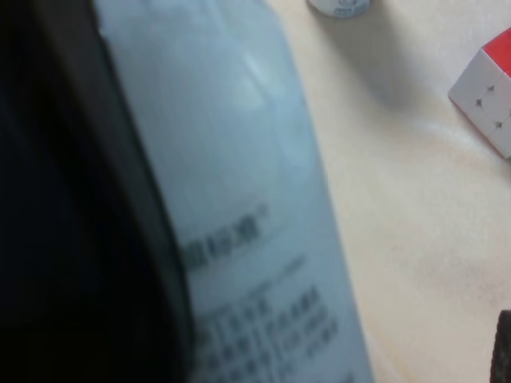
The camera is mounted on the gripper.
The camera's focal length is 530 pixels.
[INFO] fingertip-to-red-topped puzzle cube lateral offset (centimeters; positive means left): -13
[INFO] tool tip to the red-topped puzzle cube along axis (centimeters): 20
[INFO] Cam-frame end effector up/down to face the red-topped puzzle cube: up
